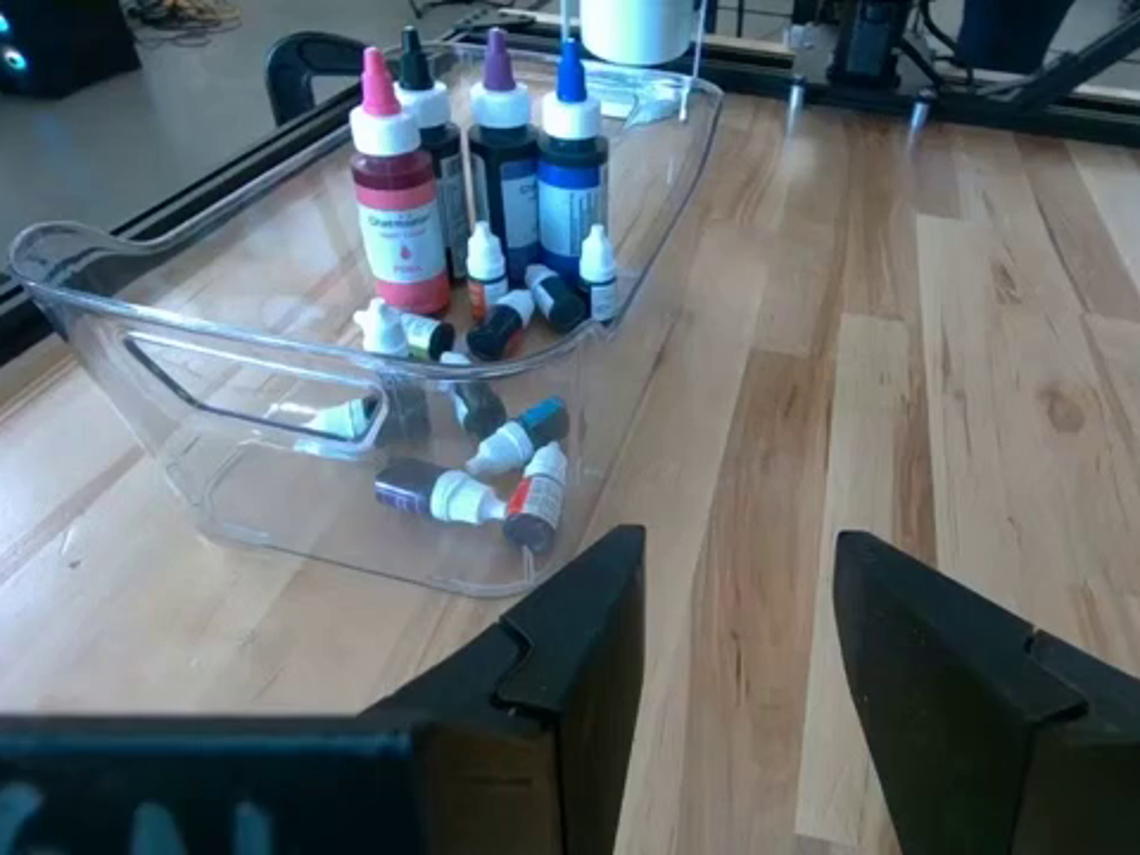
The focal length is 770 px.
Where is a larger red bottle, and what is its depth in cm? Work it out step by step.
Pixel: (390, 165)
Opposite edges: (374, 47), (414, 313)
Span in the image = √((414 - 374)² + (313 - 47)²) = 269 px
Real span ≈ 11.6 cm
Depth = focal length × real span / span in the image = 770 × 11.6 / 269 = 33.2 cm
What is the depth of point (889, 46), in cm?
65.8
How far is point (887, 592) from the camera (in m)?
0.086
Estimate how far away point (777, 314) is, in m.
0.416
